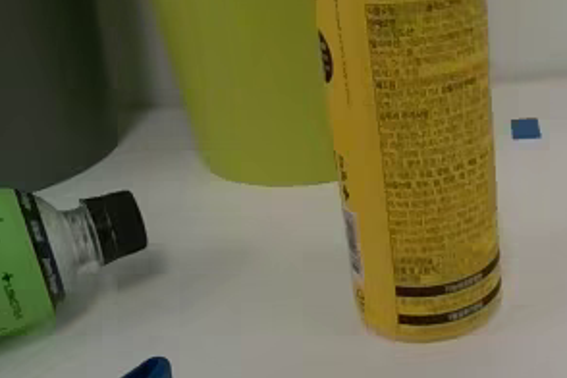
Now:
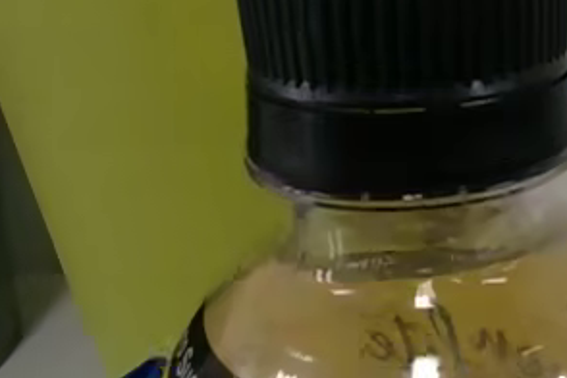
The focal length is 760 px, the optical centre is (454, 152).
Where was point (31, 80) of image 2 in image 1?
out of view
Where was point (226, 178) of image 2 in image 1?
out of view
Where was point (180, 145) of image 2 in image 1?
out of view
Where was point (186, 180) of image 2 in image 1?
out of view
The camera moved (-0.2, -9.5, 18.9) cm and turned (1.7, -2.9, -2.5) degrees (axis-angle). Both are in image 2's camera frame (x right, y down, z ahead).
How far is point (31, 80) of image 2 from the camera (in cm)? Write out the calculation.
Same point in image 1: out of view, so can't triangulate
Depth by eye ≈ 21.3 cm
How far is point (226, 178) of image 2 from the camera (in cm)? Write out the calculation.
Same point in image 1: out of view, so can't triangulate
Depth by eye ≈ 21.5 cm
